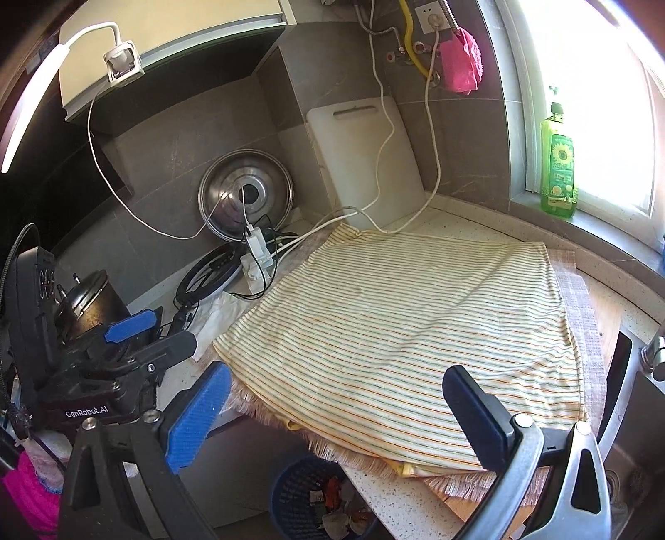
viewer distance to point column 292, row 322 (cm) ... 45.2
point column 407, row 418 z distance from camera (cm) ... 25.7
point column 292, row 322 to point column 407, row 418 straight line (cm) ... 26.6
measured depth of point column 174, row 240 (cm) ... 70.0
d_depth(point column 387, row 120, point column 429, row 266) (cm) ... 10.8
